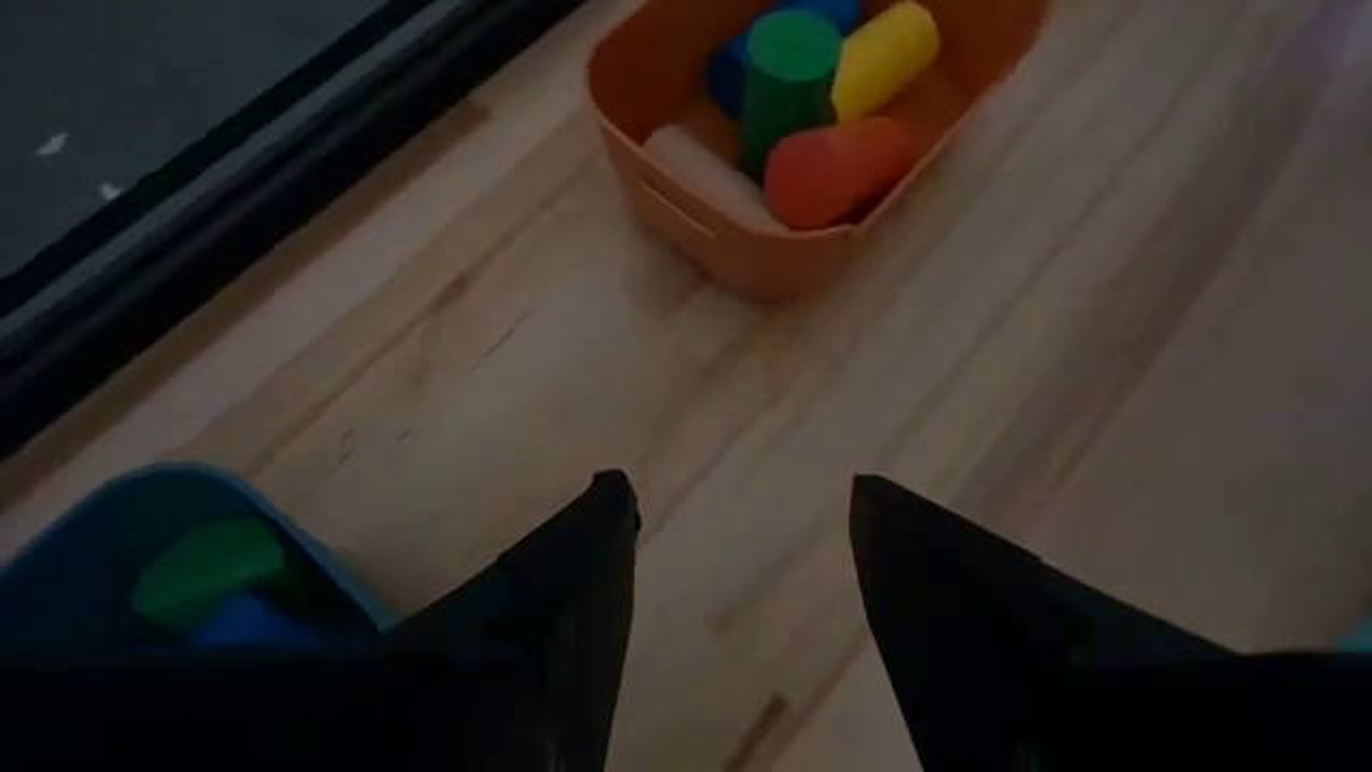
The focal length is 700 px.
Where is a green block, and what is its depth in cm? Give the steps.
Position in the image: (226, 558)
Endpoints: (188, 535), (220, 603)
Size in pixels = √((220 - 188)² + (603 - 535)²) = 75 px
Real size ≈ 2.1 cm
Distance from the camera = focal length × real size / size in pixels = 700 × 2.1 / 75 = 19.6 cm
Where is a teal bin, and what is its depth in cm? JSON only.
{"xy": [69, 580], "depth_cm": 17.0}
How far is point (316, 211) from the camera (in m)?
0.264
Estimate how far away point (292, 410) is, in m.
0.237
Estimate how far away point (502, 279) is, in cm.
25.6
